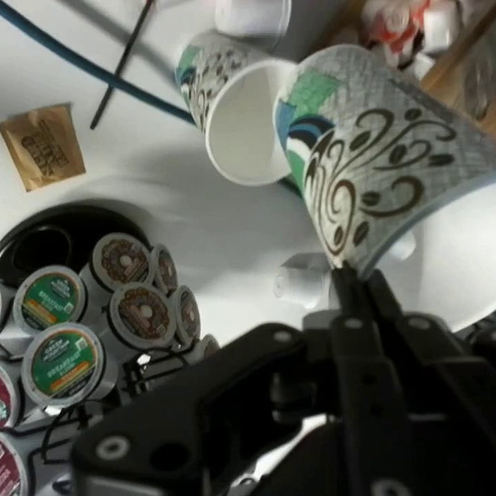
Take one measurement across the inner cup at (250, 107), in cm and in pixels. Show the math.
Actual size ≈ 7.6 cm
Edge pixels: (246, 184), (253, 64)
Apparent size = √((253 − 246)² + (184 − 64)²) = 120 px
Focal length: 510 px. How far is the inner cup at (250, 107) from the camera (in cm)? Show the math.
Distance from the camera = focal length × actual size ÷ apparent size = 510 × 7.6 ÷ 120 = 32.3 cm
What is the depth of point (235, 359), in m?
0.110
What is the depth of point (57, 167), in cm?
40.6
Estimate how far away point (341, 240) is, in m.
0.169
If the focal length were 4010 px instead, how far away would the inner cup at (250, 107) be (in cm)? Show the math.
Distance from the camera = focal length × actual size ÷ apparent size = 4010 × 7.6 ÷ 120 = 254.0 cm
